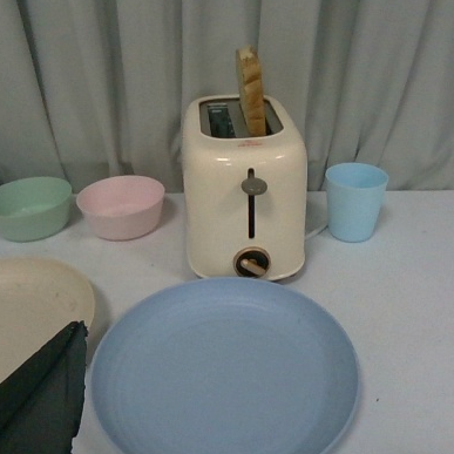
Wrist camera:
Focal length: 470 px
On the wrist camera, does the arm need to shift up or down to be pointed dead at the light blue plate located at (x=225, y=378)? Needs to go down.
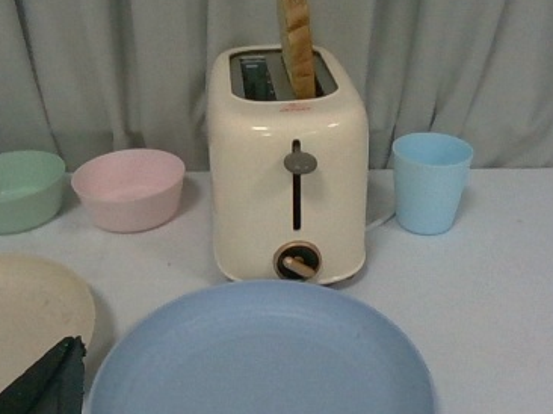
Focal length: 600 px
On the wrist camera, does the arm need to shift up or down to be pointed dead at the blue plate located at (x=265, y=413)? Needs to go down.
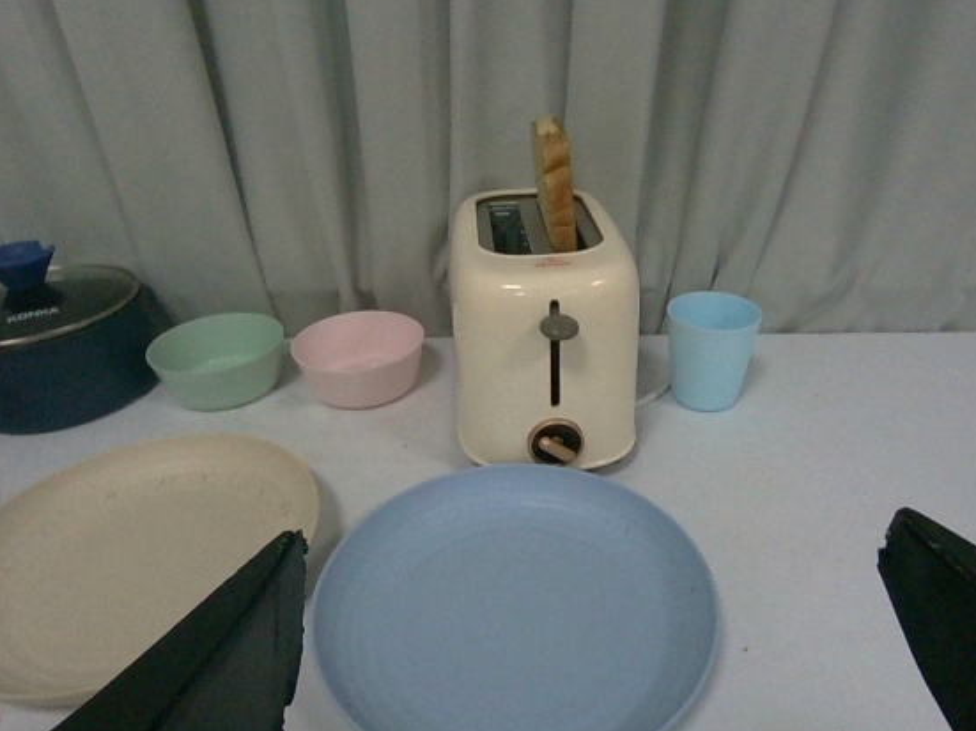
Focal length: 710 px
On the wrist camera, does the arm need to shift up or down to be pointed dead at the light blue plate located at (x=518, y=618)? Needs to go down.
